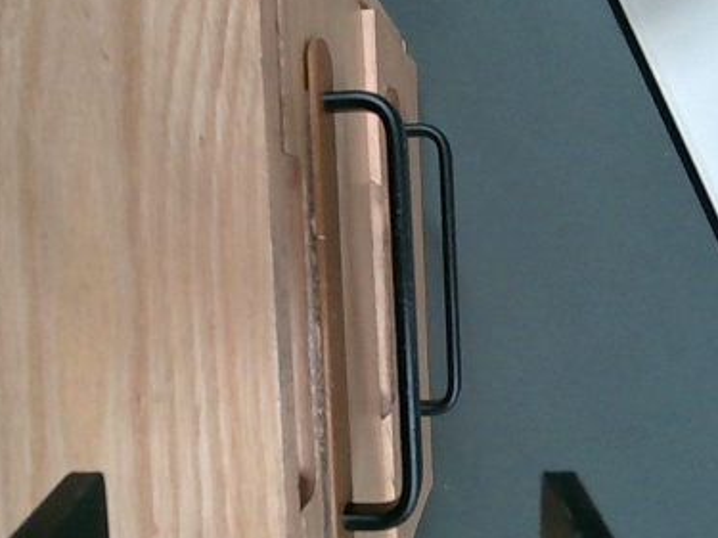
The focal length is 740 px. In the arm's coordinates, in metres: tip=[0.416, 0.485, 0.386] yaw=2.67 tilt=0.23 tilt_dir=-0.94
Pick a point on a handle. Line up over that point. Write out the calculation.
Handle: pixel (406, 311)
Going straight down, the gripper lands at: (410, 363)
Error right in the image ≈ -0.001 m
Error up in the image ≈ 0.021 m
Image right, in the arm's axes = (cos(yaw), sin(yaw)) = (cos(2.67), sin(2.67)) = (-0.891, 0.454)
Image up, in the arm's axes = (-sin(yaw), cos(yaw)) = (-0.454, -0.891)
Move = error right × image right + error up × image up = -0.001 × (-0.891, 0.454) + 0.021 × (-0.454, -0.891) = (-0.009, -0.019) m
Target = tip + move = (0.416, 0.485) + (-0.009, -0.019) = (0.407, 0.466) m
Length of the move = √((-0.009)² + (-0.019)²) = 0.021 m
Lined up before the move (within 0.02 m)? 0.021 ≥ 0.02, so no
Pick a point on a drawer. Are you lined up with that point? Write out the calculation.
Drawer: pixel (351, 156)
Going straight down, the gripper lands at: (410, 363)
Error right in the image ≈ -0.032 m
Error up in the image ≈ 0.084 m
Image right, in the arm's axes = (cos(yaw), sin(yaw)) = (cos(2.67), sin(2.67)) = (-0.891, 0.454)
Image up, in the arm's axes = (-sin(yaw), cos(yaw)) = (-0.454, -0.891)
Move = error right × image right + error up × image up = -0.032 × (-0.891, 0.454) + 0.084 × (-0.454, -0.891) = (-0.010, -0.089) m
Target = tip + move = (0.416, 0.485) + (-0.010, -0.089) = (0.406, 0.396) m
Length of the move = √((-0.010)² + (-0.089)²) = 0.090 m
Lined up (within 0.02 m)? 0.090 ≥ 0.02, so no
